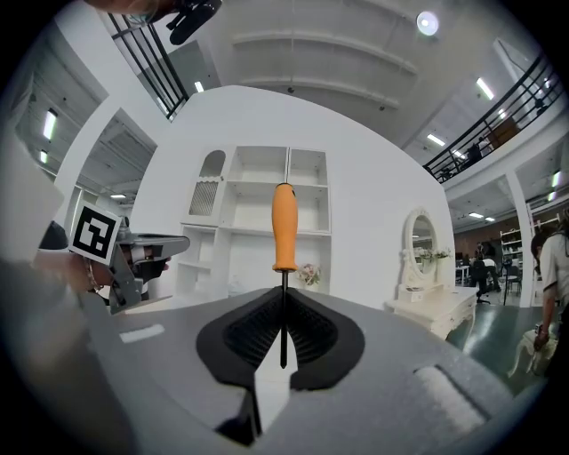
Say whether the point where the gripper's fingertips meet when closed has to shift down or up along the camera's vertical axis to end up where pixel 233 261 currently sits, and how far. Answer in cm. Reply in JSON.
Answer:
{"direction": "down", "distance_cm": 22.5}

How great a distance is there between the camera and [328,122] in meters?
1.261

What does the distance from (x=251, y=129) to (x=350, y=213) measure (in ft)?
4.194

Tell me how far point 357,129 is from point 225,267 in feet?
6.345

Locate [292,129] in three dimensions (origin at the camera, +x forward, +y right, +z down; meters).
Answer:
(1.212, 0.077, -0.980)

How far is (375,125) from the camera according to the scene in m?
2.708

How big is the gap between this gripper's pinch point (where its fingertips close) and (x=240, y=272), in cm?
93.7

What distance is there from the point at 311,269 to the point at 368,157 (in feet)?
4.068

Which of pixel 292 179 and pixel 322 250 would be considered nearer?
pixel 322 250

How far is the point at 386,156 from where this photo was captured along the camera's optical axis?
46.20 inches

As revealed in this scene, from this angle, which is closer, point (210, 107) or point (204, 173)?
point (204, 173)

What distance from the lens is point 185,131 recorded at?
4.123ft

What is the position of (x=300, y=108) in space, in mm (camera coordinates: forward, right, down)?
(1311, 196, -1388)

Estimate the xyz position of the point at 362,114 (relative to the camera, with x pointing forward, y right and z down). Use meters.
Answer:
(2.776, 2.143, -3.049)

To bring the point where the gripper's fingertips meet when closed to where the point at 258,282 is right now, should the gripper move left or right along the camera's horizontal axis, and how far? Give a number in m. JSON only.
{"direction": "left", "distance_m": 0.183}

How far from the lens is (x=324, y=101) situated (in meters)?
2.871

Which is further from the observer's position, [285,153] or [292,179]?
[292,179]

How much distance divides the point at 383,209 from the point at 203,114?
2.382 metres

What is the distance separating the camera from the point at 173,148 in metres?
1.198

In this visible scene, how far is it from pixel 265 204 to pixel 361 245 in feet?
2.678

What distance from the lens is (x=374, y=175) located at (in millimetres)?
1107

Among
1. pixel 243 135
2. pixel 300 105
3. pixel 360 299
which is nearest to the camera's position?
pixel 360 299

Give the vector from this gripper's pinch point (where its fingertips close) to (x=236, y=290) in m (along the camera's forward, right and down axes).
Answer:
(0.673, -0.301, 0.365)

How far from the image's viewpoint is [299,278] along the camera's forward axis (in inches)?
30.55

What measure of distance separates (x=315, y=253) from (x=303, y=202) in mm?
403

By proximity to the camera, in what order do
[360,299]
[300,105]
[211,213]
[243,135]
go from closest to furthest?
[211,213], [360,299], [243,135], [300,105]

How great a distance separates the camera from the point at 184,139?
4.008 feet
